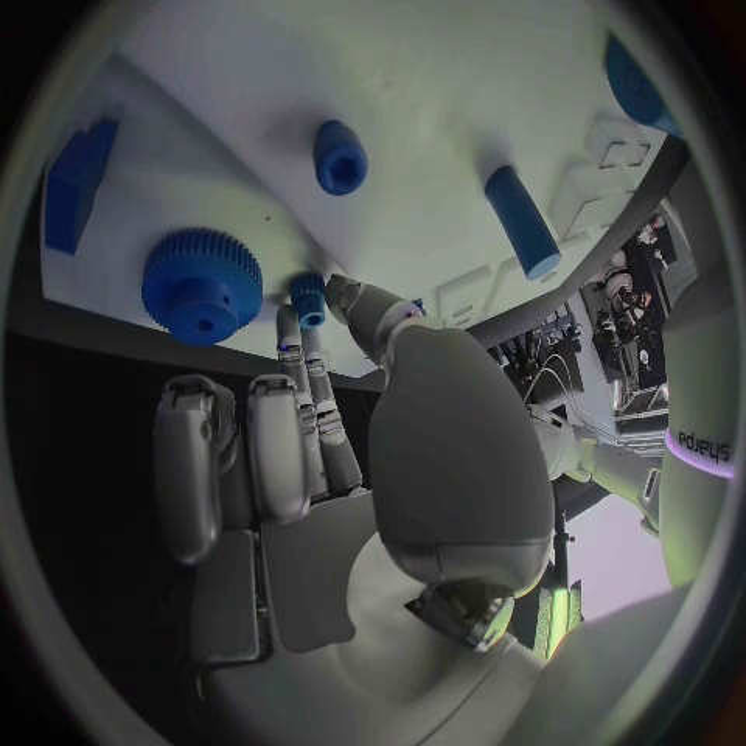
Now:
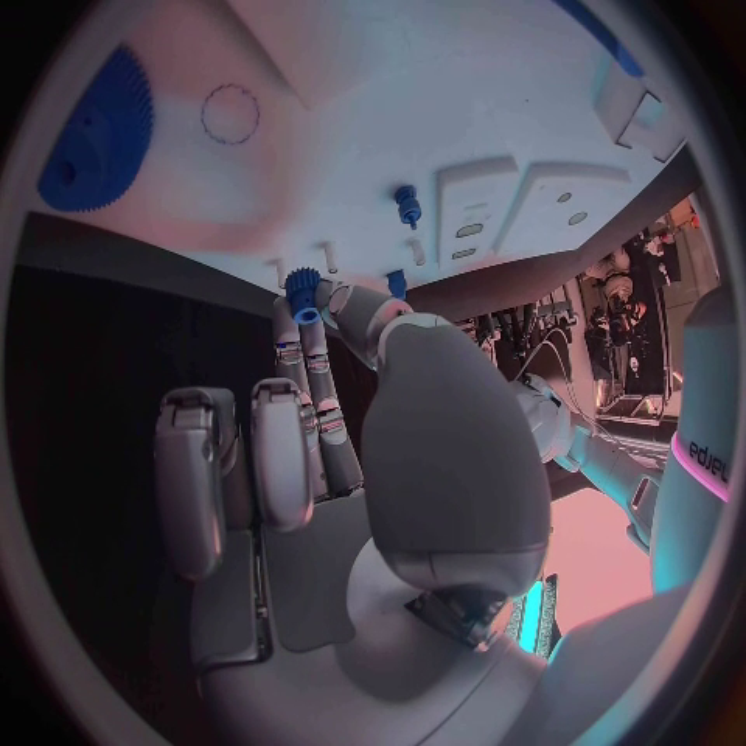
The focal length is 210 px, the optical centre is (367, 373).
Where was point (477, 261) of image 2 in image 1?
[473, 322]
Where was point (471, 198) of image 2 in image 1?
[461, 297]
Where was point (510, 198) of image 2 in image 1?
[489, 286]
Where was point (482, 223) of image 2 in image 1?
[471, 305]
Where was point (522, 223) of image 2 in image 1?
[503, 295]
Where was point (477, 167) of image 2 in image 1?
[463, 279]
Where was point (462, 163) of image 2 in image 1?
[452, 279]
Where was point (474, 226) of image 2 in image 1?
[465, 308]
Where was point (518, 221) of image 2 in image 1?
[499, 295]
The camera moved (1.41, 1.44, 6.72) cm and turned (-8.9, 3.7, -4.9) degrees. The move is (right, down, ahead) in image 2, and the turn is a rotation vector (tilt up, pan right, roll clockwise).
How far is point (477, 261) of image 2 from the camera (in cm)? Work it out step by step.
Match in image 1: (473, 322)
Lens distortion: too large to triangulate
Depth by eye ~ 20.7 cm
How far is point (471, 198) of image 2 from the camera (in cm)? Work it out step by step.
Match in image 1: (461, 297)
Lens distortion: too large to triangulate
Depth by eye ~ 11.1 cm
